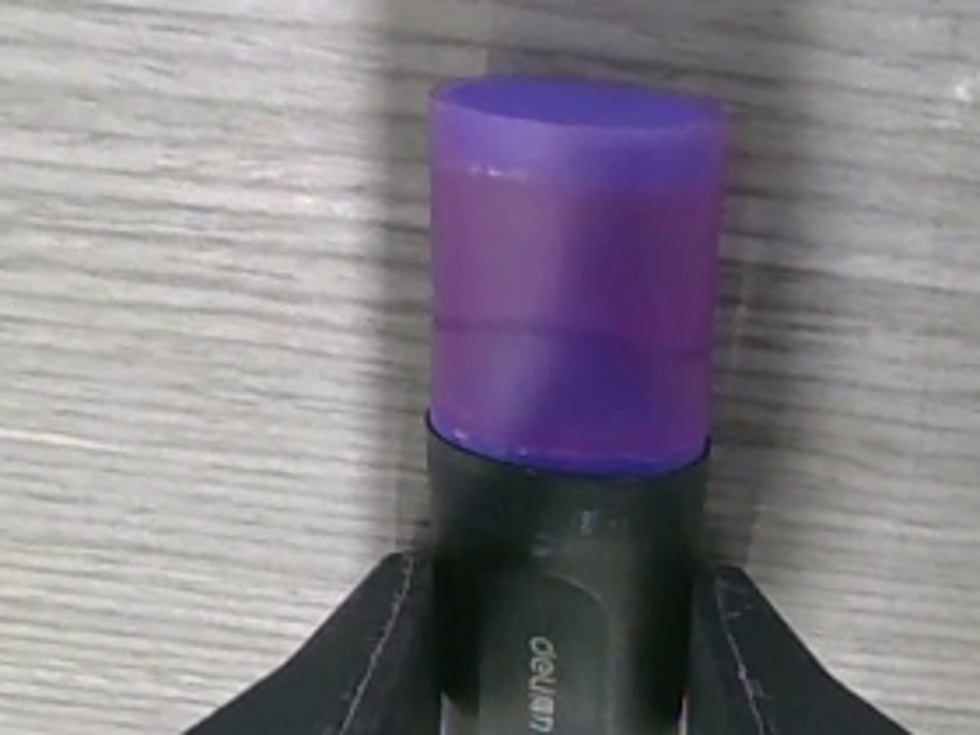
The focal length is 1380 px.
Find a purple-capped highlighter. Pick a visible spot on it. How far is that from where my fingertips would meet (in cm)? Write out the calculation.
Where the fingertips would meet: pixel (571, 591), depth ≈ 14.9 cm
Purple-capped highlighter: pixel (572, 190), depth ≈ 11.2 cm
Ahead = object depth - fingertip depth = 11.2 - 14.9 = -3.7 cm
Right of the fingertips ≈ 0.1 cm
Down from the fingertips ≈ -3.7 cm
Total distance = √(ahead² + right² + down²) = √((-3.7)² + 0.1² + (-3.7)²) = 5.2 cm
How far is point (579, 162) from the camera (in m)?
0.11
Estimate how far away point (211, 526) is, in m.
0.15
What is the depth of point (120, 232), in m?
0.14
